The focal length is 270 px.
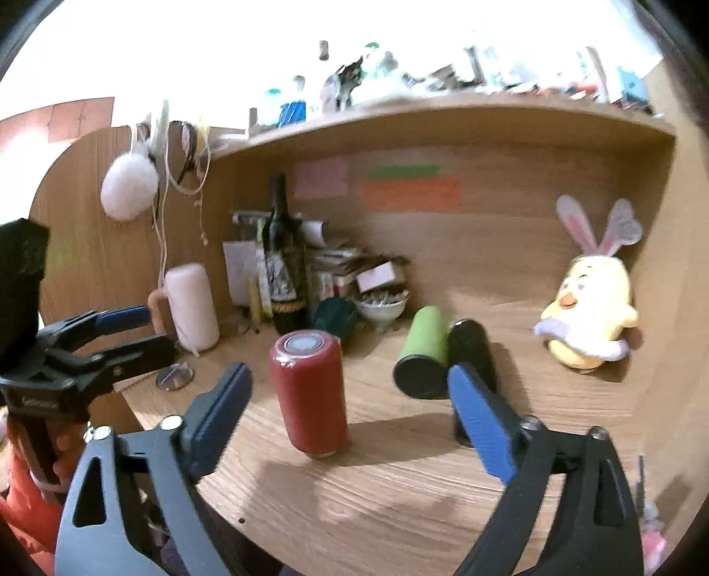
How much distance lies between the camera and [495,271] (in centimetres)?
46.0

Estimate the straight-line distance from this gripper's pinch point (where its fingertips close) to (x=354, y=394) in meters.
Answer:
0.232

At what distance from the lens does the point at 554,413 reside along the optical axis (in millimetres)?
247

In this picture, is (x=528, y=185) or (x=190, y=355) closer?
(x=528, y=185)

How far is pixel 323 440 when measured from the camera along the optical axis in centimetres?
21.9

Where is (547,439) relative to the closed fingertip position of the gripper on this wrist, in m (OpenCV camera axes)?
(0.058, 0.007, -0.072)

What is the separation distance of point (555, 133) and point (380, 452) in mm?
456

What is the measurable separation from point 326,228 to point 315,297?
0.136m

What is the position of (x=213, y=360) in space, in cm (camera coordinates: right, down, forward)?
(-23.5, 11.4, 42.1)

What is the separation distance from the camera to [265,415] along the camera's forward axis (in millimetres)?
303

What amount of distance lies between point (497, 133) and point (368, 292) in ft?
1.192

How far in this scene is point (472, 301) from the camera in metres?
0.501

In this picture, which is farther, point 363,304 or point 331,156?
point 331,156

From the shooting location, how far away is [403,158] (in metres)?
0.475

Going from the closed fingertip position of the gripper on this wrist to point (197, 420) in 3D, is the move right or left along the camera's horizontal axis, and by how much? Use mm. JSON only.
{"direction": "left", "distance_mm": 50}

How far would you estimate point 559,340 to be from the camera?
29.7 centimetres

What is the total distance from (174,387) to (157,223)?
0.295m

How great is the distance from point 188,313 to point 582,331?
0.605 metres

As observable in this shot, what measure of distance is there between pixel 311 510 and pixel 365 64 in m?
0.635

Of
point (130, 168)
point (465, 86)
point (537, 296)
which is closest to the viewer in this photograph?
point (465, 86)

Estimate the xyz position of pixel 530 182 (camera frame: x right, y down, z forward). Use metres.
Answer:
(0.316, -0.196, 0.372)

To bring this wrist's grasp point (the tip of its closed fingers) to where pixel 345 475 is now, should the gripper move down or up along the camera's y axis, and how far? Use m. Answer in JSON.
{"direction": "down", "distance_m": 0.136}

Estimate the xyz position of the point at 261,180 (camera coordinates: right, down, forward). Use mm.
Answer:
(-219, -285, 614)

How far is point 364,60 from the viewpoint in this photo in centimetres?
36.6

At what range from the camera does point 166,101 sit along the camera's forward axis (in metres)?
0.300

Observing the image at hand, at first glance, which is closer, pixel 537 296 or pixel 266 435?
pixel 266 435

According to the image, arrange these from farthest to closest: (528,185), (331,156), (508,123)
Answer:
(331,156) > (528,185) > (508,123)
